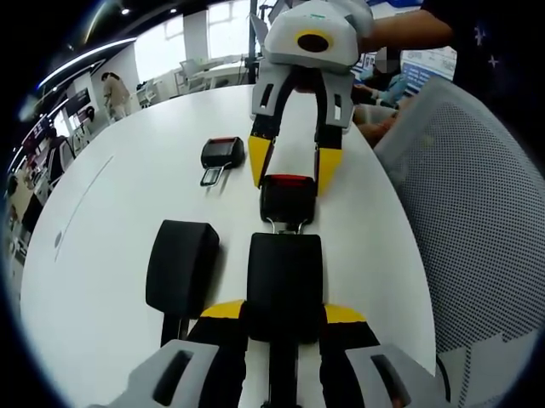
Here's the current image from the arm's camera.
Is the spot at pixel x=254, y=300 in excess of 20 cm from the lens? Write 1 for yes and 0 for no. 0
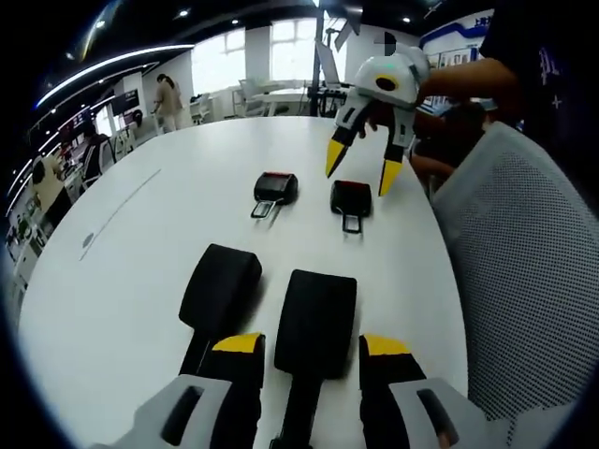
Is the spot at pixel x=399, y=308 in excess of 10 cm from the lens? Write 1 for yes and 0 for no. 1
